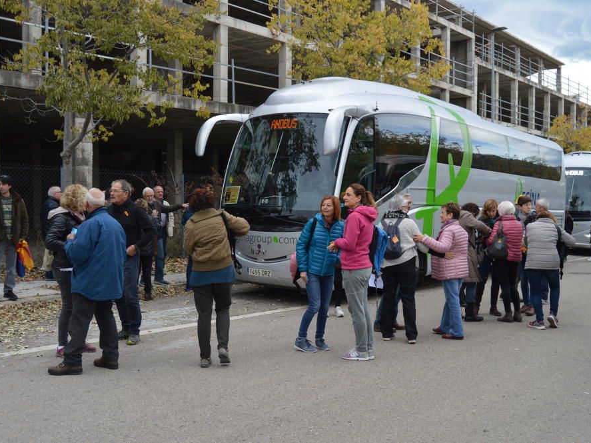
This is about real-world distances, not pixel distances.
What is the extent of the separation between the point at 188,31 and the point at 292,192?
4.37m

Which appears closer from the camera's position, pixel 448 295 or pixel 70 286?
pixel 70 286

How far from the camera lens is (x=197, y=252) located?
6.22 meters

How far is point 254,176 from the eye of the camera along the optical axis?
34.7 ft

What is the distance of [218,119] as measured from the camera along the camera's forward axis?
443 inches

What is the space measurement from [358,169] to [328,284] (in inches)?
143

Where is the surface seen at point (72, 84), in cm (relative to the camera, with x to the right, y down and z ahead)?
(-380, -233, 1093)

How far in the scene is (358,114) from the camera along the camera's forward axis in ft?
33.3

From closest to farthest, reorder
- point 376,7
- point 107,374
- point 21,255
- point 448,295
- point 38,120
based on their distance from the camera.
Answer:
point 107,374, point 448,295, point 21,255, point 38,120, point 376,7

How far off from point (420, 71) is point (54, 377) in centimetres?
1774

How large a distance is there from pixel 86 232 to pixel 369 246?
2856 millimetres

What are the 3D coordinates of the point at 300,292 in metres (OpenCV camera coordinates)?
(0.08, 1.27, 11.27)

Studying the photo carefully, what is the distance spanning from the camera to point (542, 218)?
841cm

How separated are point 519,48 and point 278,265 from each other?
41.5 metres

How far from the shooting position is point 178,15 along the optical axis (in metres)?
12.2

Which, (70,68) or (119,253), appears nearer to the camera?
(119,253)

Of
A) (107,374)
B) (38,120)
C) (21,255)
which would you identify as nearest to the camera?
(107,374)

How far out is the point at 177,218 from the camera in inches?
734

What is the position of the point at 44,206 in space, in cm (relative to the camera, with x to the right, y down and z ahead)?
(-439, -27, 1122)

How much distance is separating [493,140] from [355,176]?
579 centimetres

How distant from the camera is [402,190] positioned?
1109cm

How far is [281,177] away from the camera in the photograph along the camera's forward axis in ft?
33.6

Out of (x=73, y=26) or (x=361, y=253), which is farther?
(x=73, y=26)
